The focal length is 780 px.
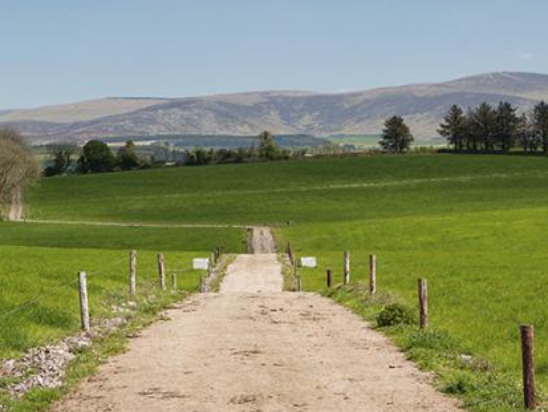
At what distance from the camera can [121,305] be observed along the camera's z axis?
32.0 meters

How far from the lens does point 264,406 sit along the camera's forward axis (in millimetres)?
16235

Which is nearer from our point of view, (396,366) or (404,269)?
(396,366)

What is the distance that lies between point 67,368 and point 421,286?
38.2 ft

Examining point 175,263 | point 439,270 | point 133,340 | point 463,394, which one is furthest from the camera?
point 175,263

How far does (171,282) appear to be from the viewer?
49078 mm

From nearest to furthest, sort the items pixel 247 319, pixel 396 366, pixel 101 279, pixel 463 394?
pixel 463 394 < pixel 396 366 < pixel 247 319 < pixel 101 279

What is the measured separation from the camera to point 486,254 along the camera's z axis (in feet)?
212

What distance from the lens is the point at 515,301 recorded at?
3393 cm

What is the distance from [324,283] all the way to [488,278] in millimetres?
10716

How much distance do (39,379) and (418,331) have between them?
12.1 meters

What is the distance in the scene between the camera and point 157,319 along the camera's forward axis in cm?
2982

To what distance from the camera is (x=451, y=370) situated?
64.3 feet

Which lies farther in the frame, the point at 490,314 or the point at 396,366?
the point at 490,314

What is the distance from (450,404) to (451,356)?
15.4ft

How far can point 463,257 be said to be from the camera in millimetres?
62260

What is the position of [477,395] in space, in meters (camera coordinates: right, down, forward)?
(4.35, 4.06, 17.09)

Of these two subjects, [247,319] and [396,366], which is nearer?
[396,366]

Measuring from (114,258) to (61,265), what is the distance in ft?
45.5

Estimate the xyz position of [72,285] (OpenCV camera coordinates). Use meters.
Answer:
(-8.87, 3.48, 34.14)

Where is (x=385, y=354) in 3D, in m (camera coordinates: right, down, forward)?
(3.14, 4.18, 22.37)

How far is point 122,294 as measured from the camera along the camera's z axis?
34545 millimetres

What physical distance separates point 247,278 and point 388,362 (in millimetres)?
33754
